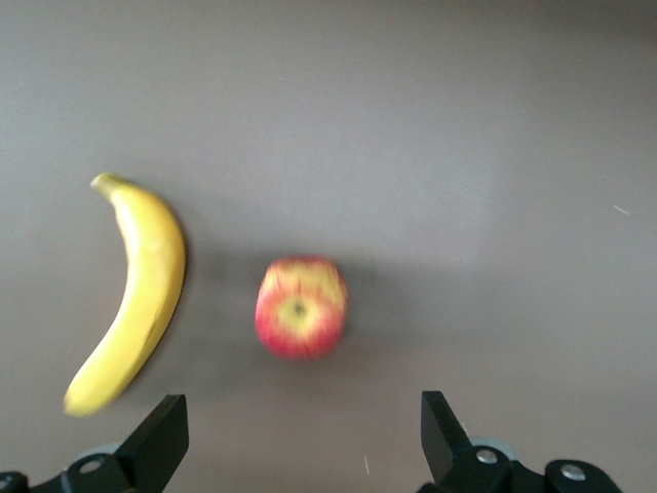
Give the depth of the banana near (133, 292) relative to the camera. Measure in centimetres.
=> About 30cm from the camera.
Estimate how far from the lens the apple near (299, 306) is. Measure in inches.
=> It's roughly 11in from the lens.
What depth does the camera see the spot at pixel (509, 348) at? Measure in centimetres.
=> The camera is 33cm from the spot at pixel (509, 348).
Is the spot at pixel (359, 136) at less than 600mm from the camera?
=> yes
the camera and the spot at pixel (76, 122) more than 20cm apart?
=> yes
